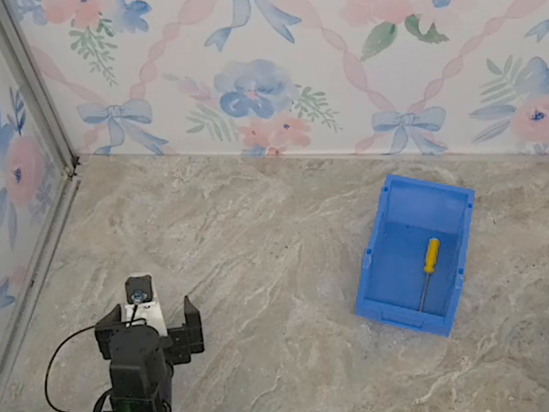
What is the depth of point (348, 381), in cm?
93.5
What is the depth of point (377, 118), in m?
1.189
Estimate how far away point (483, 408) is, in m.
0.911
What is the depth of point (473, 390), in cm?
92.8
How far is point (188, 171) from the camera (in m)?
1.208
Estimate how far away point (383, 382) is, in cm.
93.5
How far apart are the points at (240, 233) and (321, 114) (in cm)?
28.1
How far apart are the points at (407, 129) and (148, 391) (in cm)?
73.3
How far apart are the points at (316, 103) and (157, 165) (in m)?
0.341
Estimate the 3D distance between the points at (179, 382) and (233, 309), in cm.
14.7
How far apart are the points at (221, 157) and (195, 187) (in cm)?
8.8
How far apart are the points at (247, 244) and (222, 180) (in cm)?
16.3
